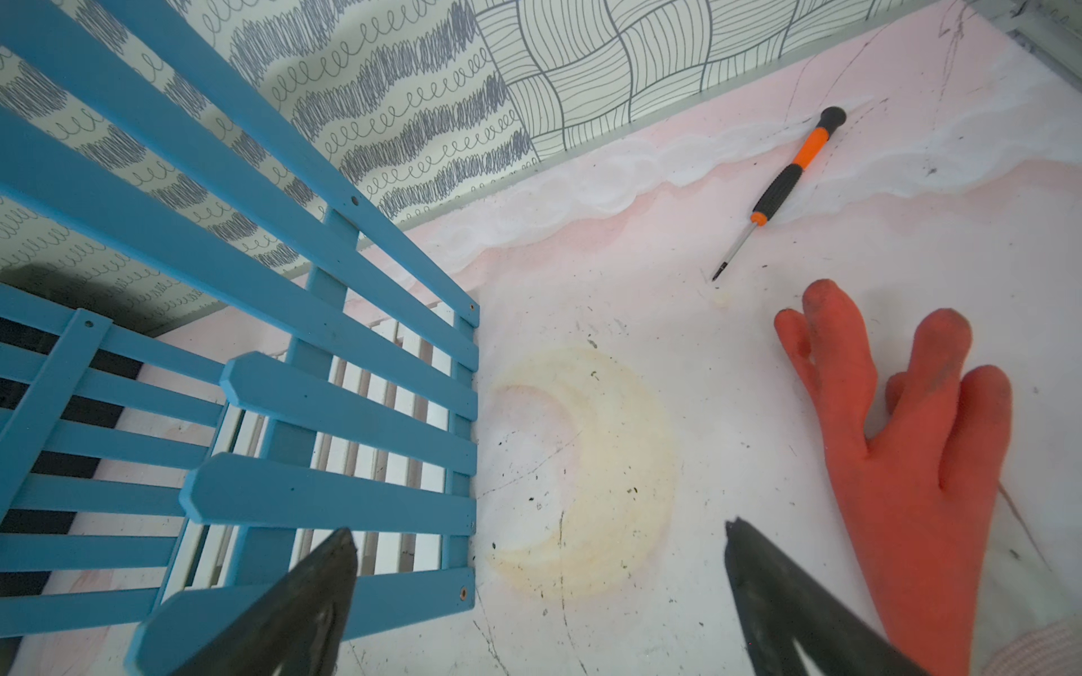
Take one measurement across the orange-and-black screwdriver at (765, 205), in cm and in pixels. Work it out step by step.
Actual span ≈ 14.1 cm
Endpoints: (711, 278), (839, 108)
Span in the image = √((839 − 711)² + (278 − 108)²) = 213 px
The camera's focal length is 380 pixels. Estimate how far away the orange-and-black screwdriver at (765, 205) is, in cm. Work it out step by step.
Depth = focal length × actual span / span in the image = 380 × 14.1 / 213 = 25.2 cm
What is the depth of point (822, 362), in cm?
18.3
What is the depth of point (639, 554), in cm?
21.3
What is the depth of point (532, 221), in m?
0.357
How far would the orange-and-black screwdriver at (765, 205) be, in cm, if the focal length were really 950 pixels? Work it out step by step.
Depth = focal length × actual span / span in the image = 950 × 14.1 / 213 = 62.9 cm
